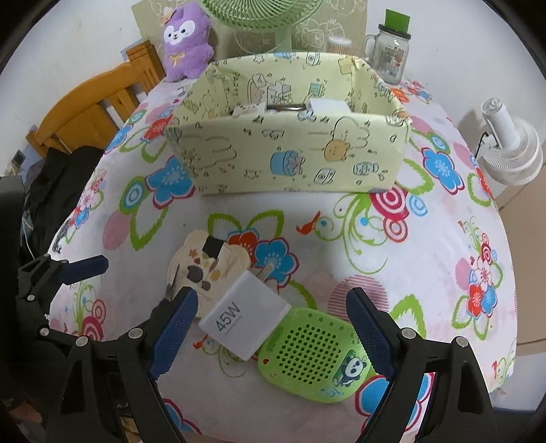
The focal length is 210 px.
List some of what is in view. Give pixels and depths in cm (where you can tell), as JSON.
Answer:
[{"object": "pale green cartoon-print box", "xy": [289, 153], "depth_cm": 15.8}, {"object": "white fan", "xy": [511, 147]}, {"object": "green perforated case", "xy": [317, 358], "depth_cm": 14.2}, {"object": "green fan", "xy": [262, 20]}, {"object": "green lid", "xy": [397, 21]}, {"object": "purple plush", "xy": [185, 40]}]

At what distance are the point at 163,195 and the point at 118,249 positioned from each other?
0.087m

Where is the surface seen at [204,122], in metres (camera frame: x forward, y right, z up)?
(0.131, -0.048, 0.080)

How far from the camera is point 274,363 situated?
0.143 metres

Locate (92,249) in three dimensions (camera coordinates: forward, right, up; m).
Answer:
(0.210, -0.246, -0.022)

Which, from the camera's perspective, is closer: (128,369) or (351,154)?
(128,369)

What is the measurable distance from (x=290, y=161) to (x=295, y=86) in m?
0.145

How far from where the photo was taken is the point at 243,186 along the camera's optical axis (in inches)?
7.96

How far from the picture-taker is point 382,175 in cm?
17.1

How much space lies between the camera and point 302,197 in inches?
8.32

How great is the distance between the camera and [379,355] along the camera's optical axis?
6.8 centimetres

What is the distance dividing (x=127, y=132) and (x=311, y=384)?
0.492m

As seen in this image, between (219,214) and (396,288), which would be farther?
(219,214)

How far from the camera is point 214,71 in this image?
19.8 cm

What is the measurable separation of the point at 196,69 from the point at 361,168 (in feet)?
1.519

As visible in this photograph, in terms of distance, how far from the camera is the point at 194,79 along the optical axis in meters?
0.381

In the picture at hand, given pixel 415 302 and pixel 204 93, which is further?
pixel 204 93

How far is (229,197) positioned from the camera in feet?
0.716
